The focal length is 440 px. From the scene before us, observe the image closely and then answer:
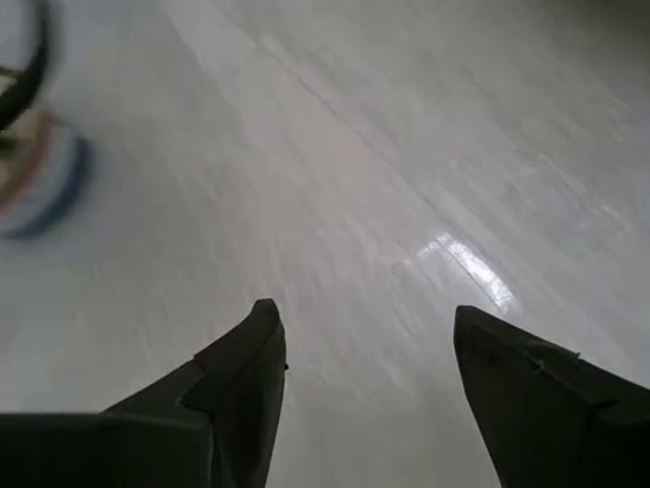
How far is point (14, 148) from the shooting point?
0.705 feet

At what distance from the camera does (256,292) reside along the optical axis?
0.675 feet

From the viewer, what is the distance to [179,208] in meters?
0.230

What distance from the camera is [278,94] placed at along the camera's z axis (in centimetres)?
23.8

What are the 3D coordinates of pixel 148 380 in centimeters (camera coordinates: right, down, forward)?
(-8.3, 6.4, 20.5)

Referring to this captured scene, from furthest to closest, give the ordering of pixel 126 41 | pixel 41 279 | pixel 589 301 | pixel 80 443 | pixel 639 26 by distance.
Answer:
1. pixel 126 41
2. pixel 41 279
3. pixel 639 26
4. pixel 589 301
5. pixel 80 443

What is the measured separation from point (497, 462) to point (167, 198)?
0.661 feet

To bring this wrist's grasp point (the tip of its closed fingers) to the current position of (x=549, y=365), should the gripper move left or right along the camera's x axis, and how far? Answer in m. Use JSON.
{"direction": "right", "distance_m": 0.025}

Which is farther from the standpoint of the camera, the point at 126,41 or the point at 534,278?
the point at 126,41

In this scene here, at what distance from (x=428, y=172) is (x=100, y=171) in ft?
0.600

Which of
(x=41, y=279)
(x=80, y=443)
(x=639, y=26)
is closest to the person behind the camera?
(x=80, y=443)

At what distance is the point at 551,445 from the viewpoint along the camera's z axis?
0.067 meters

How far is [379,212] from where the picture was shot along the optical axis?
0.203 m

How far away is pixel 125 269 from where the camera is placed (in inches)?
8.92

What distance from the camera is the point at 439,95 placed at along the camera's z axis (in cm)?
21.4

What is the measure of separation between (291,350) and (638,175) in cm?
16.6

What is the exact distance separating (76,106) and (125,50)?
1.82 inches

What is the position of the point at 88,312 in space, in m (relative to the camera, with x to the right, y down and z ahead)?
(-0.121, 0.035, 0.224)

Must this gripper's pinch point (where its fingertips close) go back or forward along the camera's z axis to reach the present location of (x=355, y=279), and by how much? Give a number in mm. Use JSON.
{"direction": "forward", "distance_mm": 87}

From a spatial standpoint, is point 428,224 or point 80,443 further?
point 428,224

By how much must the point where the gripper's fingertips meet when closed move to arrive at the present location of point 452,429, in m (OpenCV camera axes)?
(0.038, 0.053, 0.060)

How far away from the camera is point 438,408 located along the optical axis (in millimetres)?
172

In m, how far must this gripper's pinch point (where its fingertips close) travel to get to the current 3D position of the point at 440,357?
0.082

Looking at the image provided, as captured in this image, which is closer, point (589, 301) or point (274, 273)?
point (589, 301)

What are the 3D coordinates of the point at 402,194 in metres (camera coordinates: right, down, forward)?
(0.036, -0.023, 0.203)

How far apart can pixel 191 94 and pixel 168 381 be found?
22.1cm

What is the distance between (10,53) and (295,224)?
0.825 ft
